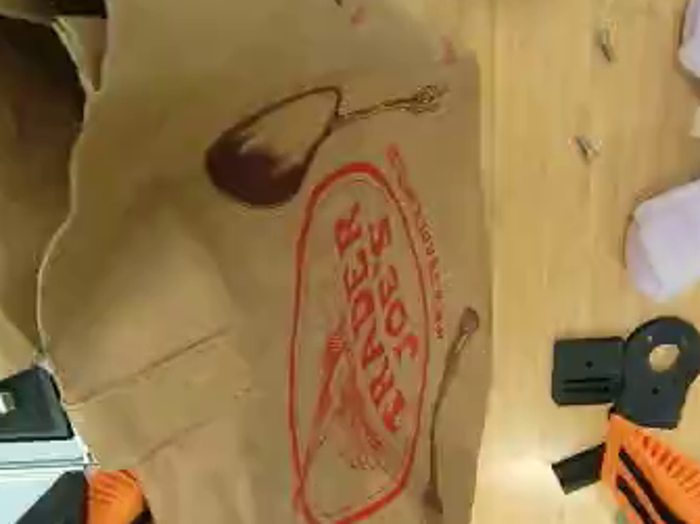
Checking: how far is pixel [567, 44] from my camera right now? 36.9 centimeters
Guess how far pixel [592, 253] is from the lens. 39.7 centimeters
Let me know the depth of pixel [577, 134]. 38.2 centimeters
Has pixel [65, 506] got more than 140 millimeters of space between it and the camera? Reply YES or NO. NO
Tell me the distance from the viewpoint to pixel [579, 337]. 41.5 centimeters
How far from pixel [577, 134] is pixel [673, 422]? 27.0 centimeters
